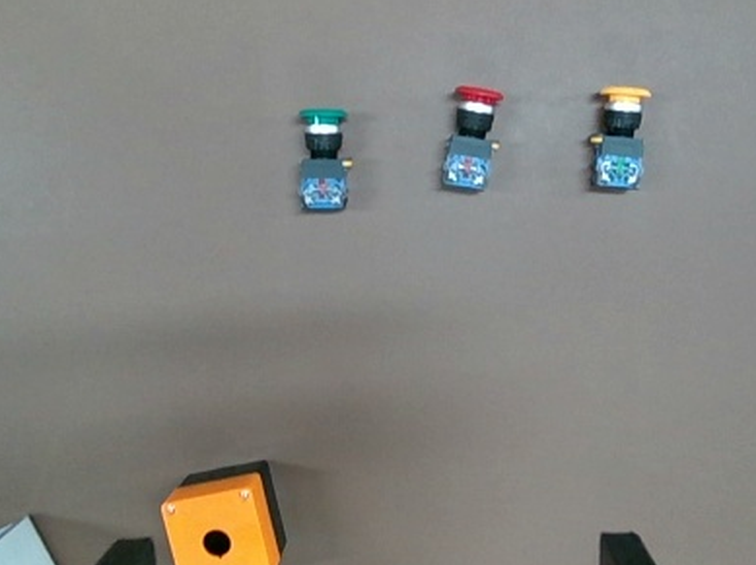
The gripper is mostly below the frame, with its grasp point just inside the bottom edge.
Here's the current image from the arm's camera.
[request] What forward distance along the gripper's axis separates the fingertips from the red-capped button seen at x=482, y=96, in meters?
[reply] 0.421 meters
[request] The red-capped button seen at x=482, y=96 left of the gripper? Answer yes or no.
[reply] no
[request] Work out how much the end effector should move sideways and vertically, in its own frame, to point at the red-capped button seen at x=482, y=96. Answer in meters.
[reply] right 0.056 meters / up 0.146 meters
